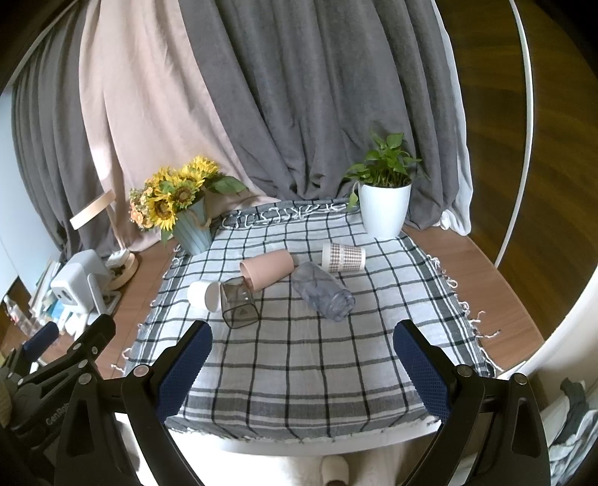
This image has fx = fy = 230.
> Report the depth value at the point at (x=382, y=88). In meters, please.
About 0.444m
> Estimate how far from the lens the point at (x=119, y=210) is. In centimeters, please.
About 66.8cm
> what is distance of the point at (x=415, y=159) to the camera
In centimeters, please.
About 51.8cm
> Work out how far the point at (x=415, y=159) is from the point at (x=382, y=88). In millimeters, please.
About 207mm
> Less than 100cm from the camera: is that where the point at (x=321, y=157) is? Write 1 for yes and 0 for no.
1
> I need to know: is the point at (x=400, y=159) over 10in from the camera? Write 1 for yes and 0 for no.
1
